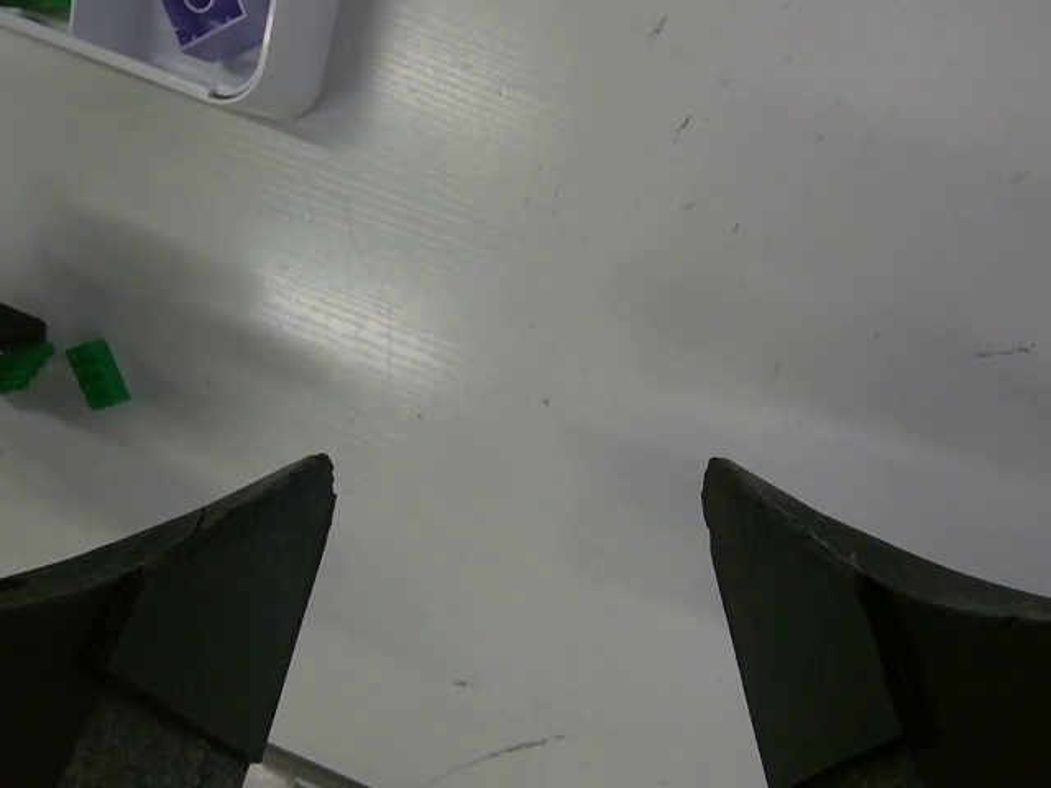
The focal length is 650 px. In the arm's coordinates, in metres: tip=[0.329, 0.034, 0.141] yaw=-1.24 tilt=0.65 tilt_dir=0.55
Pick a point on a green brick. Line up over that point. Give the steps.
Green brick: at (20, 365)
Spot straight below the gripper: (581, 361)
Offset right in the picture ≈ -0.274 m
Offset up in the picture ≈ -0.007 m
Picture right, in the arm's axes = (cos(yaw), sin(yaw)) = (cos(-1.24), sin(-1.24)) = (0.325, -0.946)
Picture up, in the arm's axes = (-sin(yaw), cos(yaw)) = (0.946, 0.325)
Move = offset right × picture right + offset up × picture up = -0.274 × (0.325, -0.946) + (-0.007) × (0.946, 0.325) = (-0.096, 0.257) m
Target = tip + move = (0.329, 0.034) + (-0.096, 0.257) = (0.233, 0.291) m
Distance to move = √((-0.096)² + 0.257²) = 0.274 m
Lined up before the move (within 0.02 m)? 0.274 ≥ 0.02, so no
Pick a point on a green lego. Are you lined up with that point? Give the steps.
Green lego: at (92, 361)
Spot straight below the gripper: (581, 361)
Offset right in the picture ≈ -0.237 m
Offset up in the picture ≈ -0.005 m
Picture right, in the arm's axes = (cos(yaw), sin(yaw)) = (cos(-1.24), sin(-1.24)) = (0.325, -0.946)
Picture up, in the arm's axes = (-sin(yaw), cos(yaw)) = (0.946, 0.325)
Move = offset right × picture right + offset up × picture up = -0.237 × (0.325, -0.946) + (-0.005) × (0.946, 0.325) = (-0.082, 0.223) m
Target = tip + move = (0.329, 0.034) + (-0.082, 0.223) = (0.247, 0.257) m
Distance to move = √((-0.082)² + 0.223²) = 0.238 m
Lined up (within 0.02 m)? 0.238 ≥ 0.02, so no
